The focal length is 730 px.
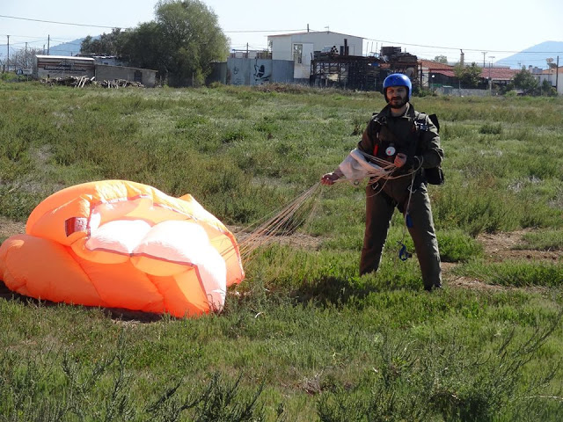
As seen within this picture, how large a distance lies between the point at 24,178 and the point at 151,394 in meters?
7.71

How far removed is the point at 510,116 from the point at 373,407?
24.6m

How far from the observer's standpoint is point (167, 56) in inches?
2790

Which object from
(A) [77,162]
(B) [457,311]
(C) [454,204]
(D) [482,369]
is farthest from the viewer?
(A) [77,162]

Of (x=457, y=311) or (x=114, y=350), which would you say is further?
(x=457, y=311)

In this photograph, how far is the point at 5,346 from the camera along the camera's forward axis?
178 inches

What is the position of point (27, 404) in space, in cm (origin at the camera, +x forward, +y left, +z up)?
(333, 116, -89)

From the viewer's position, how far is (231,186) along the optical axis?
10.6 meters

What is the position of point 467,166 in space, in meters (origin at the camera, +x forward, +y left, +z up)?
(13.19, -3.37, 0.80)

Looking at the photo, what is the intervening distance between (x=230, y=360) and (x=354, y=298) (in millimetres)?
1630

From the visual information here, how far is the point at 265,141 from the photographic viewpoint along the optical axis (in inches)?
628

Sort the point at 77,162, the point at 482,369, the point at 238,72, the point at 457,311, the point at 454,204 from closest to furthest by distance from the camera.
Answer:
the point at 482,369, the point at 457,311, the point at 454,204, the point at 77,162, the point at 238,72

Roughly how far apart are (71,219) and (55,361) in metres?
1.66

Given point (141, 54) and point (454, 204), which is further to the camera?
point (141, 54)

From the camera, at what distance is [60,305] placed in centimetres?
532

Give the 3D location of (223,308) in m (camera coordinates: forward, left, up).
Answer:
(5.61, 0.45, -0.75)

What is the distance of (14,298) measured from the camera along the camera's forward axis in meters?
5.74

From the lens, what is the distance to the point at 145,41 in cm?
7169

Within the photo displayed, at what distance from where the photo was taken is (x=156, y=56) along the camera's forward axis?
233 ft

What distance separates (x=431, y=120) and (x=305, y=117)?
16538mm

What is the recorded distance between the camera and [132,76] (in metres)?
61.9

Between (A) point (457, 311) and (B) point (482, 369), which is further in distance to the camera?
(A) point (457, 311)

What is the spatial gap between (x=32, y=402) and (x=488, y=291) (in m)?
3.99
